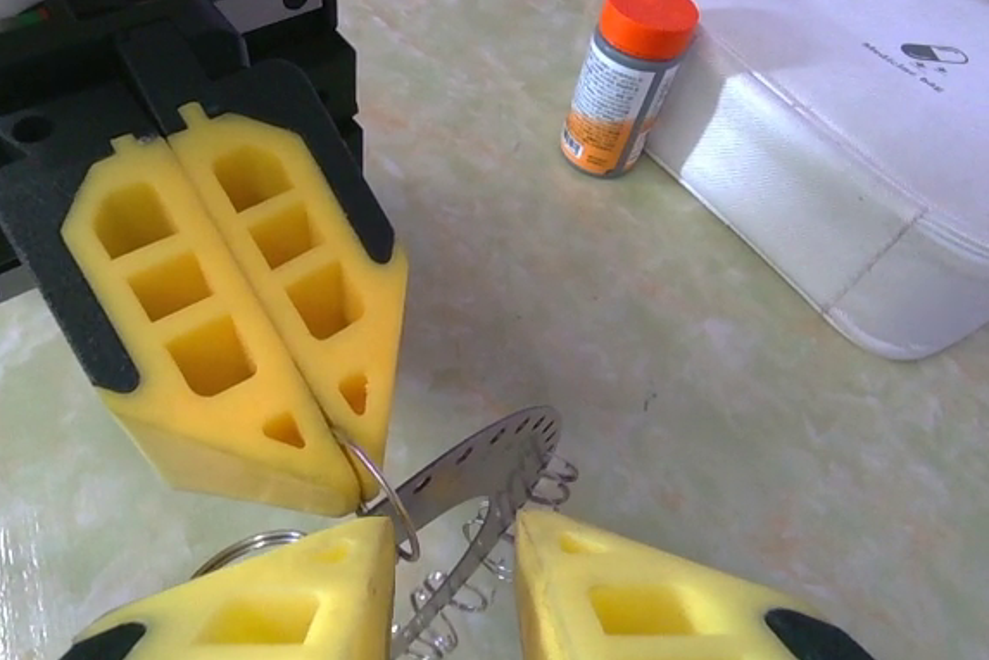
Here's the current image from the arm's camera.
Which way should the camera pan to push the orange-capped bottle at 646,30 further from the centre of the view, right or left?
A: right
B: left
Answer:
B
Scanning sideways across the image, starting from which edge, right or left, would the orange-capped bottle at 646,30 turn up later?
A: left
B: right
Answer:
A
